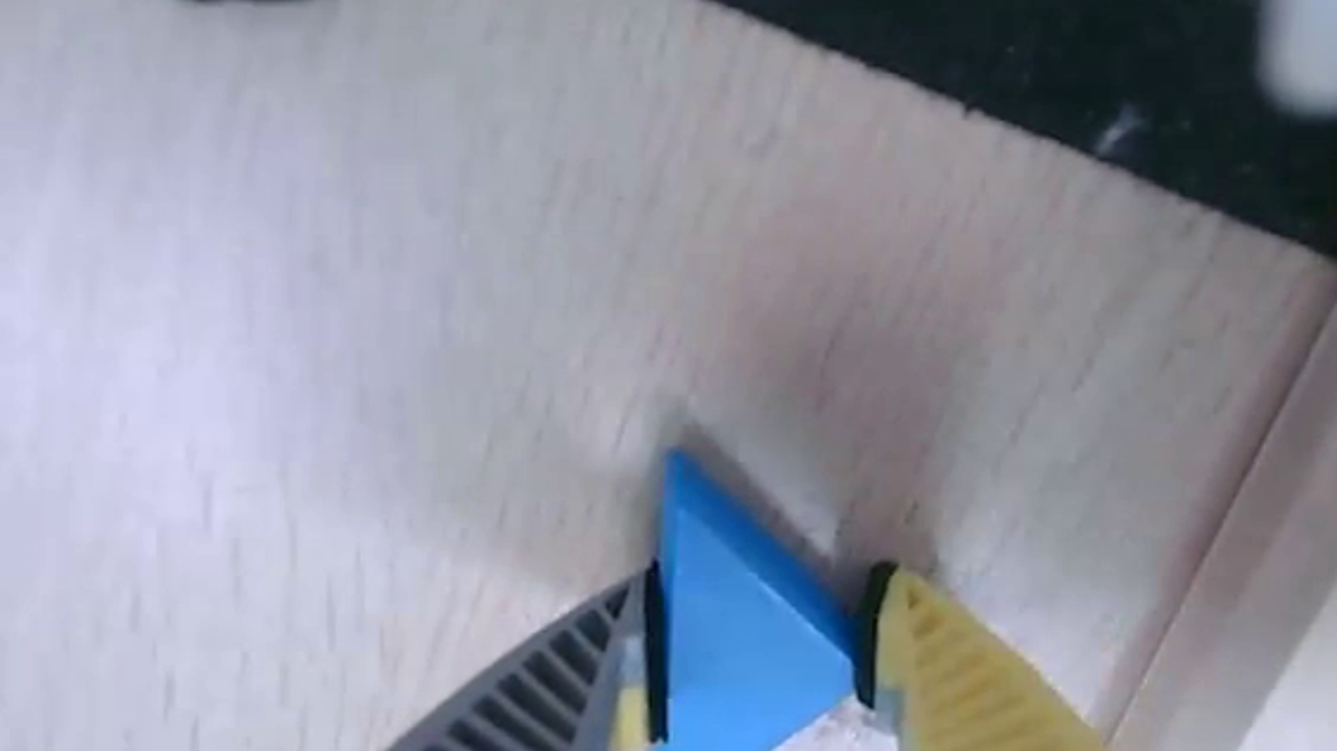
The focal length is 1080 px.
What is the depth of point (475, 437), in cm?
10.7
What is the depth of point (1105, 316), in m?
0.105
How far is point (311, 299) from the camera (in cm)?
10.0
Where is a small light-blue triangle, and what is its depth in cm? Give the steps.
Location: (721, 674)
Edge pixels: (648, 637), (854, 646)
Size in pixels = √((854 - 648)² + (646 - 637)²) = 206 px
Real size ≈ 2.2 cm
Distance from the camera = focal length · real size / size in pixels = 1080 · 2.2 / 206 = 11.5 cm
